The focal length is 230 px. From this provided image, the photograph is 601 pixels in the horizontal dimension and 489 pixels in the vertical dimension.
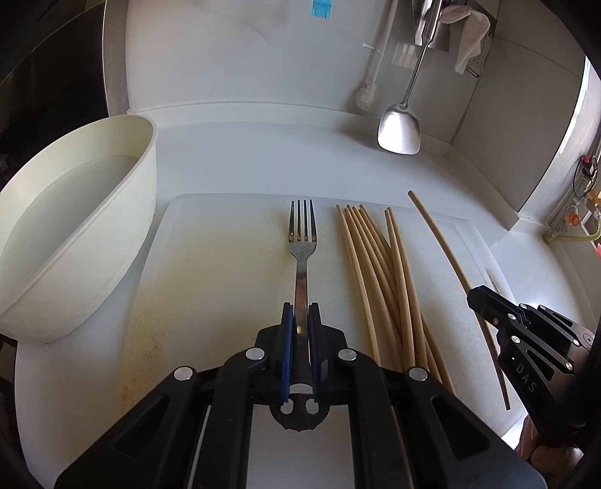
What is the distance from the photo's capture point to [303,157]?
0.996ft

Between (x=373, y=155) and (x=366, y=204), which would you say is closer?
(x=366, y=204)

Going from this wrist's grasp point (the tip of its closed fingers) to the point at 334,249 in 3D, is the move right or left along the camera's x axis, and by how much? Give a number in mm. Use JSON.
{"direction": "right", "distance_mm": 28}

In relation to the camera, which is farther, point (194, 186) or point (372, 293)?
point (194, 186)

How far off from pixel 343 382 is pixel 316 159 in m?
0.293

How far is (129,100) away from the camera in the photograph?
0.912 feet

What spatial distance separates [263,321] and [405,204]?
0.763 feet

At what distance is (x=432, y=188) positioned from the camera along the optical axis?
0.332 metres

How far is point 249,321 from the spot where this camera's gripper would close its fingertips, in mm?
35

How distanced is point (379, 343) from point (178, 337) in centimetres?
13.1

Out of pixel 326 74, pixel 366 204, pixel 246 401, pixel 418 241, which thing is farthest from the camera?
pixel 326 74

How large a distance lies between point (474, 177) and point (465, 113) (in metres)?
0.176

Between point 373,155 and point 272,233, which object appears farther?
point 373,155

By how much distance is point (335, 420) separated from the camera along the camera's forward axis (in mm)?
107

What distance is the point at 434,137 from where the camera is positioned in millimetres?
444

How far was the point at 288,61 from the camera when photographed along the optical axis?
0.997 feet

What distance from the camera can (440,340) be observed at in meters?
0.148

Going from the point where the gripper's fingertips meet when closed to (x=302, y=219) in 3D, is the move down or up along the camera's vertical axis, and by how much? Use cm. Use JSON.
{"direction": "up", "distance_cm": 6.3}

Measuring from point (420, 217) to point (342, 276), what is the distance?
14.6 cm

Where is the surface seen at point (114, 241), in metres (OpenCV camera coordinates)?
(-0.123, -0.006, 0.116)

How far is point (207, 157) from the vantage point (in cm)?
26.9

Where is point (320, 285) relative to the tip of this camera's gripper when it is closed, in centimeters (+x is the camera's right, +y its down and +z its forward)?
(1.5, -1.0, 3.5)

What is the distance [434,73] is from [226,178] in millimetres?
480

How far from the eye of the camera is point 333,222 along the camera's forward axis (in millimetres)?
211

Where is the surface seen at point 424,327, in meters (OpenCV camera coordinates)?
(0.092, 0.057, 0.148)

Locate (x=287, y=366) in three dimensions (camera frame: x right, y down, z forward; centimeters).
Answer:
(-0.5, 4.1, 7.5)

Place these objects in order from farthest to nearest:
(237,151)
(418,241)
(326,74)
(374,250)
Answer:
(326,74) → (237,151) → (418,241) → (374,250)
